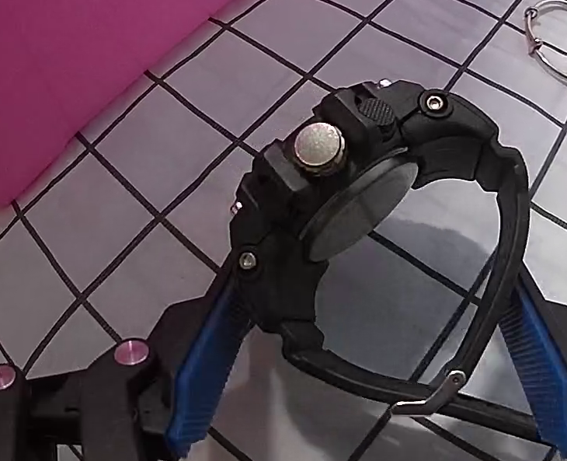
Prompt: Let me know the depth of the spot at pixel (565, 116). Tell me briefly.
Response: The spot at pixel (565, 116) has a depth from the camera of 6.0 in.

Prompt: Please report the distance between the lens and the spot at pixel (150, 365). Tell me briefly.
Response: The distance from the camera to the spot at pixel (150, 365) is 3.2 in.

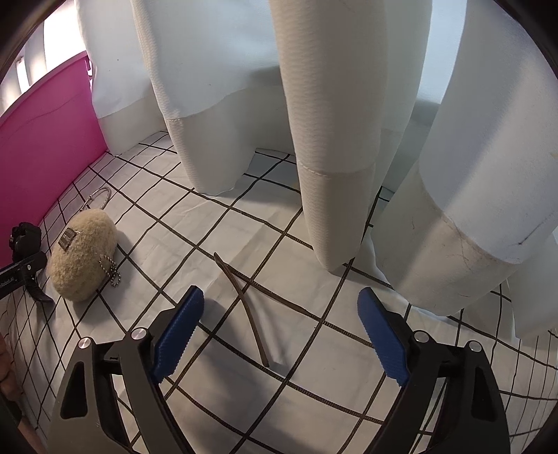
Prompt: Let me know the depth of the spot at pixel (374, 325). Tell me briefly.
Response: The spot at pixel (374, 325) has a depth from the camera of 3.5 in.

Prompt: Please report the distance between the lens and the spot at pixel (255, 221). Tell me briefly.
Response: The distance from the camera to the spot at pixel (255, 221) is 5.8 in.

